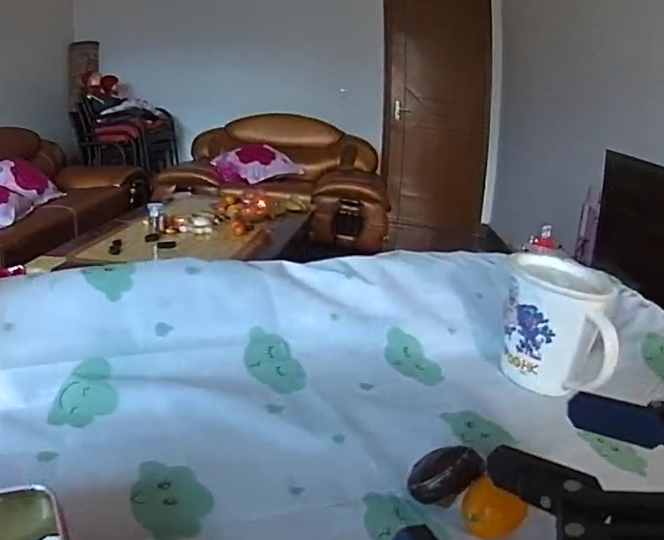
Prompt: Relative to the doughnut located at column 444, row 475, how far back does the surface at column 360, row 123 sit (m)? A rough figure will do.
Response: About 4.0 m.

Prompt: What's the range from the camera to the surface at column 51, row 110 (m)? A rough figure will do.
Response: I'd estimate 3.8 m.

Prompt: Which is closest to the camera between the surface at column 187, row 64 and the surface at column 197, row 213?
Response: The surface at column 197, row 213 is closest.

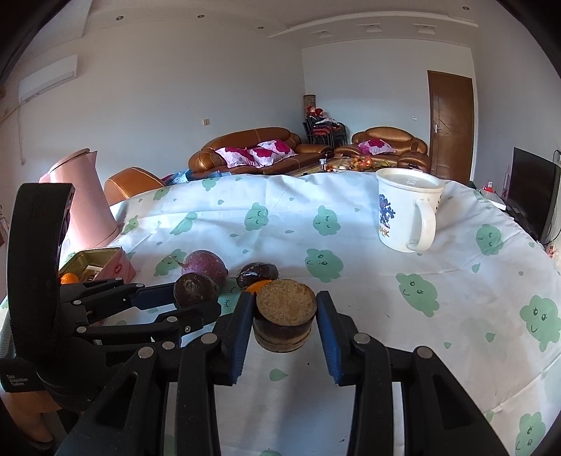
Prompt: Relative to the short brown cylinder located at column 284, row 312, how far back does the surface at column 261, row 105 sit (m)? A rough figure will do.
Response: About 3.0 m.

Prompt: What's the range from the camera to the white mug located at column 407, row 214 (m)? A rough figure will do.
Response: I'd estimate 0.2 m.

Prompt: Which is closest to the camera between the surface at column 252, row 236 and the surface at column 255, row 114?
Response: The surface at column 252, row 236 is closest.

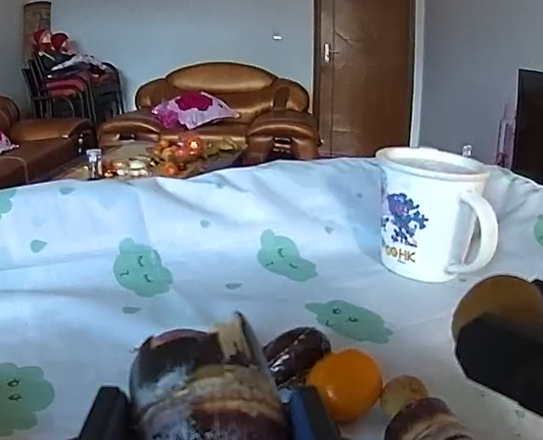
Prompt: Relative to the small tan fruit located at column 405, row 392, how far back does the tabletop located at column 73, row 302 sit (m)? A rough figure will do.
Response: About 0.1 m.

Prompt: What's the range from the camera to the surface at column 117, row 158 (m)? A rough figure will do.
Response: I'd estimate 2.1 m.

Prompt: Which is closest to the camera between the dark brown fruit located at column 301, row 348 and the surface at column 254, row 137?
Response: The dark brown fruit located at column 301, row 348 is closest.

